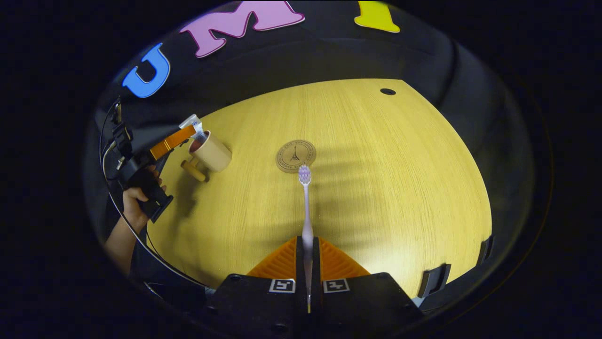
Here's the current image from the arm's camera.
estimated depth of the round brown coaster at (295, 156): 32 cm
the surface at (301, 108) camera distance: 42 cm
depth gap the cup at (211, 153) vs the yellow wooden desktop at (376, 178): 5 cm
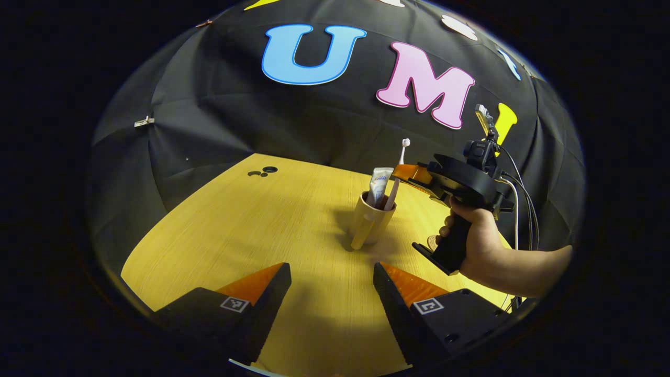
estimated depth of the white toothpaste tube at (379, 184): 31 cm
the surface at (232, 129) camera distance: 51 cm
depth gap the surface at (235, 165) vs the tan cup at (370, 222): 27 cm
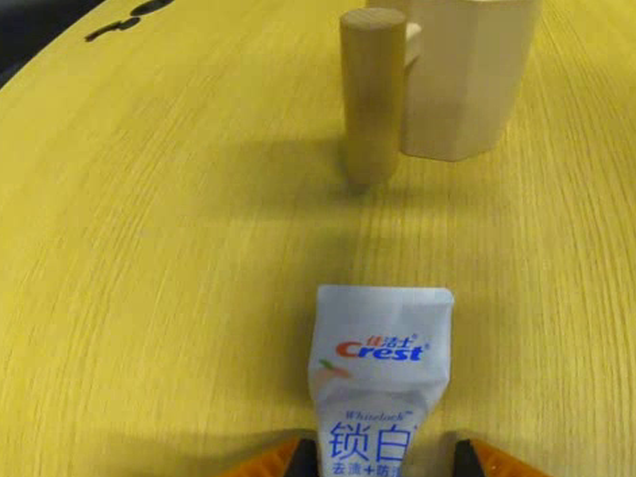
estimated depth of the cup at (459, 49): 15 cm
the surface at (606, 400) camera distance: 13 cm
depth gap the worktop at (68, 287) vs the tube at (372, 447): 9 cm
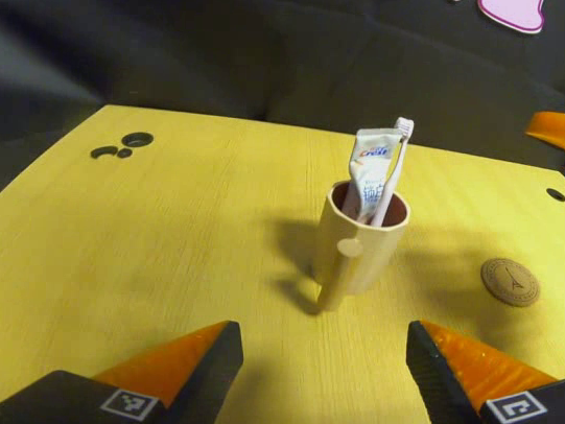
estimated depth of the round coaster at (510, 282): 35 cm
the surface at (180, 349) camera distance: 12 cm
